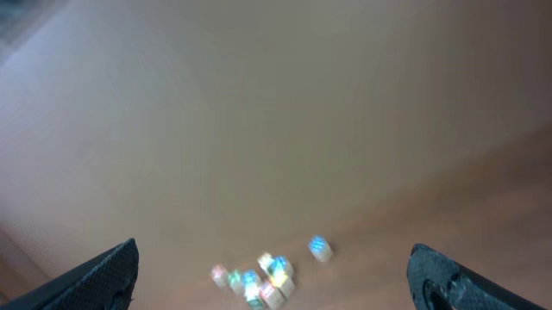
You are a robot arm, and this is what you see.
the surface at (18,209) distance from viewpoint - 81.2 cm
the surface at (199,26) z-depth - 57.1 cm
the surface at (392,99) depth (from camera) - 58.1 cm
